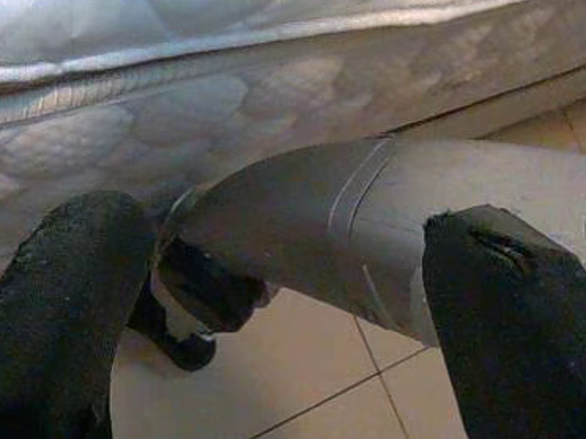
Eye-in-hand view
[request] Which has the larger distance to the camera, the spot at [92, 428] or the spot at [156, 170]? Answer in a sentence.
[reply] Of the pair the spot at [92, 428] and the spot at [156, 170], the one farther out is the spot at [156, 170].
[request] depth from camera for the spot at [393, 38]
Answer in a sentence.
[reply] The camera sees the spot at [393, 38] at a depth of 33.4 cm.
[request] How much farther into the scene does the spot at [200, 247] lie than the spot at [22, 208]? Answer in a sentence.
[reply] Along the depth axis, the spot at [200, 247] lies beyond the spot at [22, 208] by 11.3 cm.
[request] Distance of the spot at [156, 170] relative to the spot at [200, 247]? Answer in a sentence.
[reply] The vector from the spot at [200, 247] to the spot at [156, 170] has a length of 8.6 cm.
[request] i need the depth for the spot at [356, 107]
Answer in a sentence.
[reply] The estimated depth of the spot at [356, 107] from the camera is 42.5 cm.
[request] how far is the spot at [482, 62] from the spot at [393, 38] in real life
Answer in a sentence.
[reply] As the crow flies, the spot at [393, 38] to the spot at [482, 62] is 14.1 cm.
